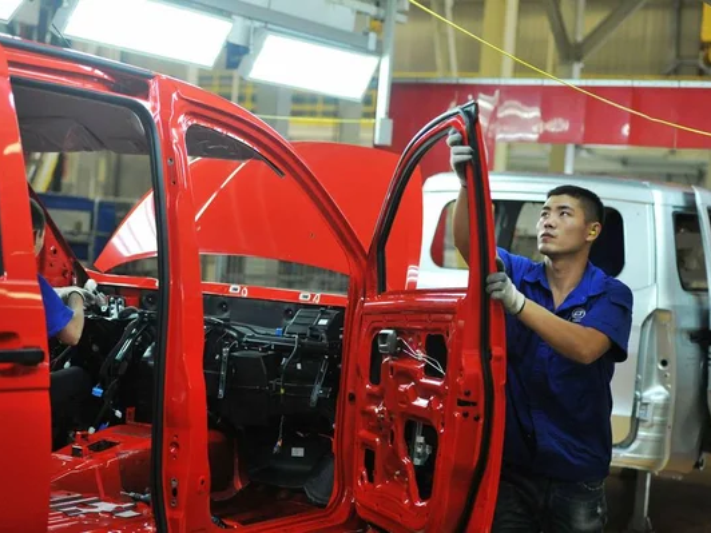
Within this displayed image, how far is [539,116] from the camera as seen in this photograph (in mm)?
8559

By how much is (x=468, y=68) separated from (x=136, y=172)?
6506mm

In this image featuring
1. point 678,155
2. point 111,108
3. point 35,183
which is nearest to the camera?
point 111,108

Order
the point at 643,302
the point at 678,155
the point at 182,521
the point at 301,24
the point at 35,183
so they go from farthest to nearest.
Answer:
the point at 678,155 → the point at 35,183 → the point at 301,24 → the point at 643,302 → the point at 182,521

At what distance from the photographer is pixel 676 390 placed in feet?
17.6

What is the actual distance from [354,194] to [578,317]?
1617mm

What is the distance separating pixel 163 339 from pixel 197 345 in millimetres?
105

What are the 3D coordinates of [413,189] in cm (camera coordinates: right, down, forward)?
(26, -34, 409)

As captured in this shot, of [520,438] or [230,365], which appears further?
[230,365]

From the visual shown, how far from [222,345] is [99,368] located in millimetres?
728

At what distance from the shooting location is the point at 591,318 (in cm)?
297

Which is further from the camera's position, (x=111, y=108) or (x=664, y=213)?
(x=664, y=213)

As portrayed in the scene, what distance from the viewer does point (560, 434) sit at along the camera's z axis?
299 centimetres

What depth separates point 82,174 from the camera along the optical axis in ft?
50.2

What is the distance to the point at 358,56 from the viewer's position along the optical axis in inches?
297

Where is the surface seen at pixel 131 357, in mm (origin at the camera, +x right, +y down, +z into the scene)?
(-953, 387, 3982)

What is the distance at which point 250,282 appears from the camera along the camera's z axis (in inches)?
518

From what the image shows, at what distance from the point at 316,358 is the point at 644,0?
31.1 feet

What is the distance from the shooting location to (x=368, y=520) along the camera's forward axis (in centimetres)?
351

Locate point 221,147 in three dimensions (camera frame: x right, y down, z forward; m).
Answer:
(-0.56, -0.49, 3.88)

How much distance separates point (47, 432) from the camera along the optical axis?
8.07 ft

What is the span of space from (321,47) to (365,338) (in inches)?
163

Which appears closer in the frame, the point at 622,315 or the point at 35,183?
the point at 622,315
